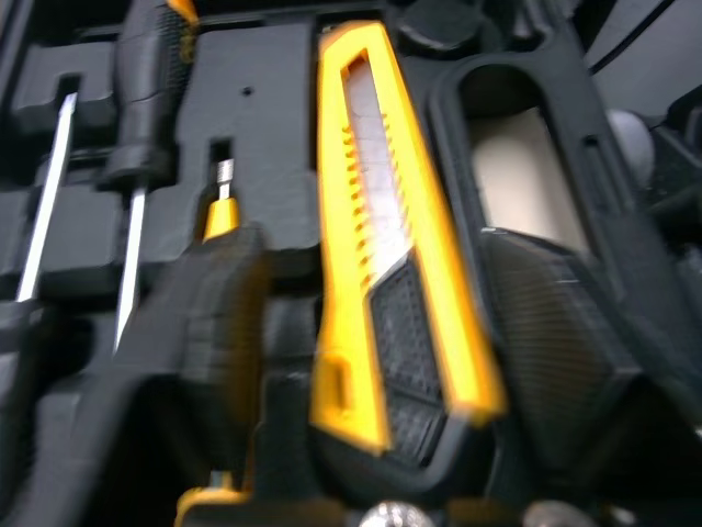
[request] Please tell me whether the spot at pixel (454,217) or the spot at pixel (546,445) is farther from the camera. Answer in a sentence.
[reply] My answer is the spot at pixel (454,217).
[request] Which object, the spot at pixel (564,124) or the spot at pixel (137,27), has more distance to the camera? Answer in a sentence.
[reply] I think the spot at pixel (137,27).
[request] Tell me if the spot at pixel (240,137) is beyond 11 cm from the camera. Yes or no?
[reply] yes
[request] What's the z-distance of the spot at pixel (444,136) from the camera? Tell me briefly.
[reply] Roughly 13.0 cm from the viewpoint.
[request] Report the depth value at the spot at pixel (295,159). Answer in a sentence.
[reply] It's roughly 13.0 cm from the lens.
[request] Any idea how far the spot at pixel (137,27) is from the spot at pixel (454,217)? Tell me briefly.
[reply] Just about 13.7 cm.
